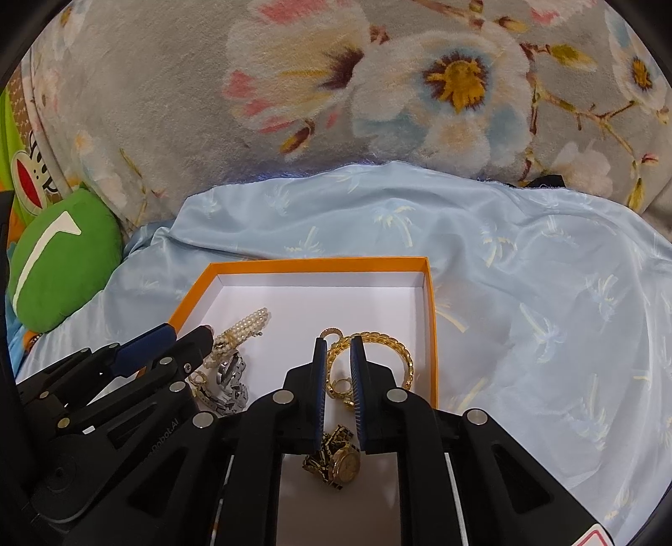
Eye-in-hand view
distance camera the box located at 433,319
The box located at 433,319 sits about 15.3 cm away.
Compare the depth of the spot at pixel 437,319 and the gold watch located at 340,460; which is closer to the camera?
It's the gold watch located at 340,460.
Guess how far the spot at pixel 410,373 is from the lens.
It's about 15.4 cm away.
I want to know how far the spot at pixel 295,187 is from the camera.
27.4 cm or so.
